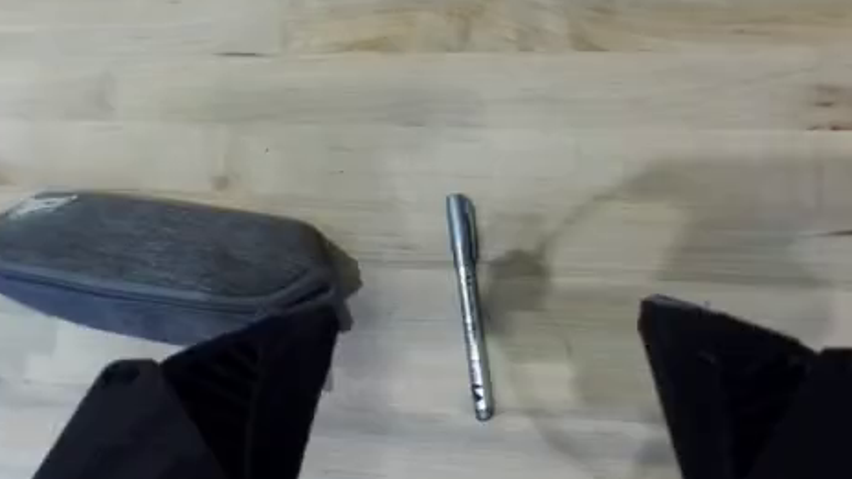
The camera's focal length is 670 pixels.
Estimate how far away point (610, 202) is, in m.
0.406
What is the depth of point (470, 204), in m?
0.418
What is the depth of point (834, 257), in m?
0.388
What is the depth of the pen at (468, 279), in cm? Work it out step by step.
True span ≈ 14.0 cm
Opposite edges: (457, 196), (487, 420)
Span in pixels = √((487 - 457)² + (420 - 196)²) = 226 px
Depth = focal length × true span / span in pixels = 670 × 14.0 / 226 = 41.5 cm
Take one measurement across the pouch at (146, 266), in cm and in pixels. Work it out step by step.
True span ≈ 8.5 cm
Opposite edges: (136, 335), (157, 199)
Span in pixels = √((157 - 136)² + (335 - 199)²) = 138 px
